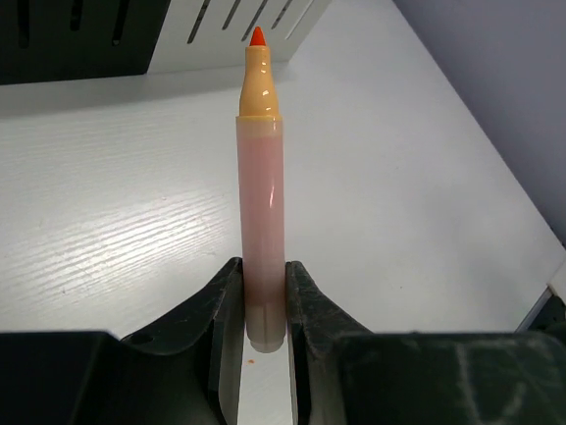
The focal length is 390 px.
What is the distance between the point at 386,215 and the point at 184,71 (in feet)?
0.833

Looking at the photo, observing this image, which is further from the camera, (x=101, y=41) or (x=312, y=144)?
(x=312, y=144)

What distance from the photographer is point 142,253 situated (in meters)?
0.266

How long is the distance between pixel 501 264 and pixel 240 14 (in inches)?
17.05

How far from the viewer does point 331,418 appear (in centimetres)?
3.0

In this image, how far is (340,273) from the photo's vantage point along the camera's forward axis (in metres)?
0.350

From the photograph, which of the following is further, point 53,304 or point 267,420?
point 267,420

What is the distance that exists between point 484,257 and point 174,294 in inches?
15.61

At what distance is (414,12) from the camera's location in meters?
0.742

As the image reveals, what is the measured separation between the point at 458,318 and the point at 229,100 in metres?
0.327

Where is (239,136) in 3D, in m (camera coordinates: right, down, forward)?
(-0.013, -0.022, 0.113)

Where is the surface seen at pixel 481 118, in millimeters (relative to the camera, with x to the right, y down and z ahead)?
(362, -172, 703)

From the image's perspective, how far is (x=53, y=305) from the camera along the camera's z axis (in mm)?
224

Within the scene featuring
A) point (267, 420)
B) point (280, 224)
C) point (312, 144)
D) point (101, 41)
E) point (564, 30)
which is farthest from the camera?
point (564, 30)

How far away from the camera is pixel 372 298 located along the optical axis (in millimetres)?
355

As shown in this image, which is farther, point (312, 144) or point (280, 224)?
point (312, 144)

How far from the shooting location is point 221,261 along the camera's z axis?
29.4 centimetres

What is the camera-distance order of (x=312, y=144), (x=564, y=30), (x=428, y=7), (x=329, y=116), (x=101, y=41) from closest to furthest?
1. (x=101, y=41)
2. (x=312, y=144)
3. (x=329, y=116)
4. (x=564, y=30)
5. (x=428, y=7)

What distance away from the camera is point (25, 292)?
22.0 centimetres

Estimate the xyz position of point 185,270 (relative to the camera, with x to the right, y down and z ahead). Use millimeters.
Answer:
(-70, 42, 276)

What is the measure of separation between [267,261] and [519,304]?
0.477 meters

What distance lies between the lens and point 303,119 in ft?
1.385

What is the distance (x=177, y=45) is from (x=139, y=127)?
0.256ft
